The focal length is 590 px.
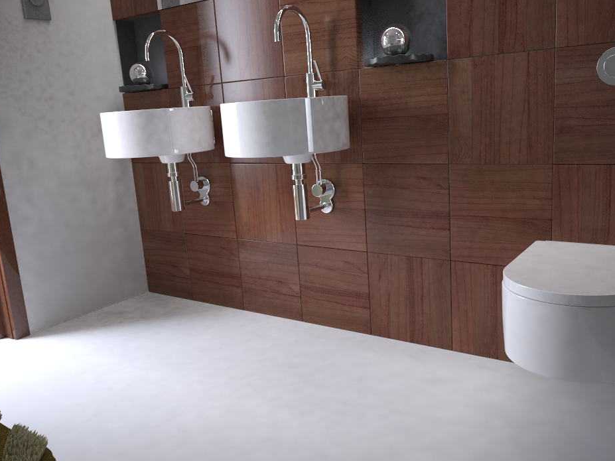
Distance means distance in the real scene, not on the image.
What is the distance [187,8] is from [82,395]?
151cm

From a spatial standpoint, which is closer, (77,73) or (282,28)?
(282,28)

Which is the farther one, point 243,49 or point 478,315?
point 243,49

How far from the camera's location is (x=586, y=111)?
158cm

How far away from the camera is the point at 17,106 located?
233 cm

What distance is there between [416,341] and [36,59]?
6.06 feet

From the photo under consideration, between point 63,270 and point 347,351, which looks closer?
point 347,351

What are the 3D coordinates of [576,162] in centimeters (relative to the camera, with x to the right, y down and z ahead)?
(75, -19, 163)

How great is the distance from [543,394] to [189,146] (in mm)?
1443

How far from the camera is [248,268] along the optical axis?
247 cm

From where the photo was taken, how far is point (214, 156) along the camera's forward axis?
2451mm

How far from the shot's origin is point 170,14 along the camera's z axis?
2432 mm

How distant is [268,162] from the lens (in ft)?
7.51

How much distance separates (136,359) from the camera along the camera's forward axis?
6.92 ft

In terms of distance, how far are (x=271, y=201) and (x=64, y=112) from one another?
3.20ft

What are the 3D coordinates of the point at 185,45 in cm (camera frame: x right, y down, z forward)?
(-50, -76, 242)

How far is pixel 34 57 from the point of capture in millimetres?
2375

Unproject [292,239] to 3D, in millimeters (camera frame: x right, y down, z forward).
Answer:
(-59, 34, 2298)

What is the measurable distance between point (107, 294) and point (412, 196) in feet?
5.05

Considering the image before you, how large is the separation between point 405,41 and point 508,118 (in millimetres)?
398

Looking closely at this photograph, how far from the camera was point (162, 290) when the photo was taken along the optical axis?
9.33 feet

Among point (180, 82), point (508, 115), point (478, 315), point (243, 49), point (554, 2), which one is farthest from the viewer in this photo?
point (180, 82)

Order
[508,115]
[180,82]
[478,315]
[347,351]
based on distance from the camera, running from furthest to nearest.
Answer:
[180,82] → [347,351] → [478,315] → [508,115]
